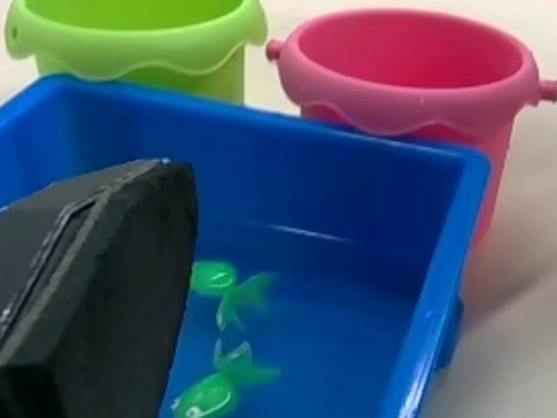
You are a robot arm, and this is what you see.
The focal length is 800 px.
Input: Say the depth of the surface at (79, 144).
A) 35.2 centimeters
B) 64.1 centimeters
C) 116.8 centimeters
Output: A
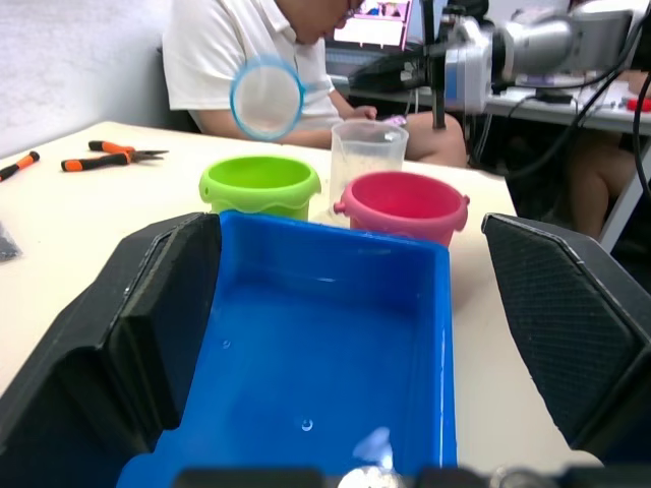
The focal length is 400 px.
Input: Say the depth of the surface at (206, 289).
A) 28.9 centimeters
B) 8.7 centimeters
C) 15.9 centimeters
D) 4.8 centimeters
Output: B
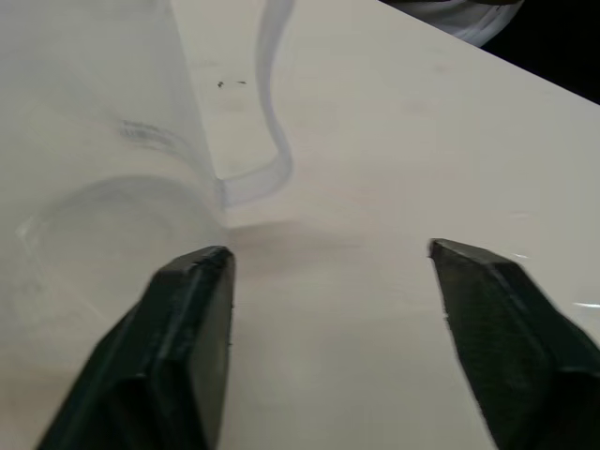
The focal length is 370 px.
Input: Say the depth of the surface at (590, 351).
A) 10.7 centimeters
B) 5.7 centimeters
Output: B
